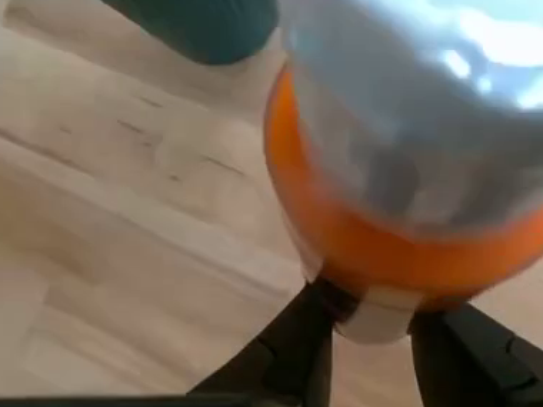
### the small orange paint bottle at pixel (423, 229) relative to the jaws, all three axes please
right by 0.1 cm, up by 3.4 cm, back by 4.3 cm

